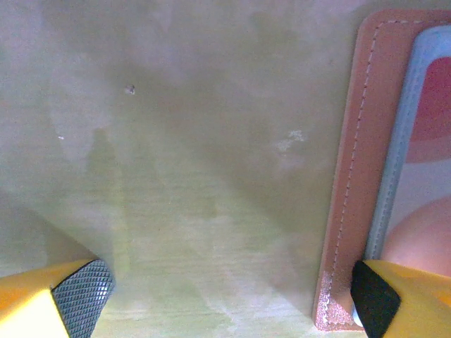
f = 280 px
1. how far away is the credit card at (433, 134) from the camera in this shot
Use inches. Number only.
2.8
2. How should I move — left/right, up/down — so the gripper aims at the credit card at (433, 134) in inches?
right by 2.1; up by 1.8
